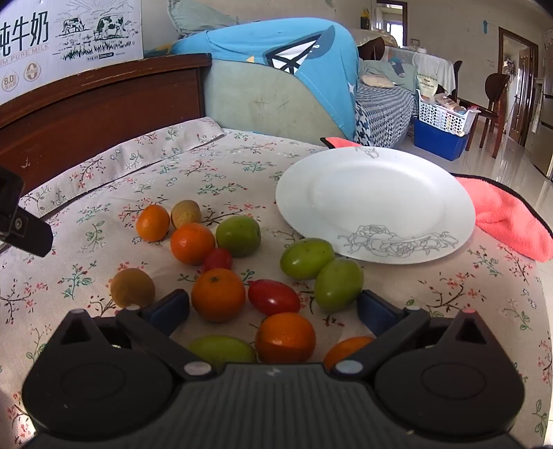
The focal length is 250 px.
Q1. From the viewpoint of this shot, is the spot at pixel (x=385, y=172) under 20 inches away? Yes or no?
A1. Yes

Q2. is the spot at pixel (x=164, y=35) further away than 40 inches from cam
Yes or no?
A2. No

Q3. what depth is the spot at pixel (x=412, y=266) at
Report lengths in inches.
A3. 7.0

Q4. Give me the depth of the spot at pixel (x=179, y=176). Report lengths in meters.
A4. 0.311

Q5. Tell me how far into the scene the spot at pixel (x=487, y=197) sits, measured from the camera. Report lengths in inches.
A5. 8.1

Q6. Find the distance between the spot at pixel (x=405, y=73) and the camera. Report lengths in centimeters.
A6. 136.6

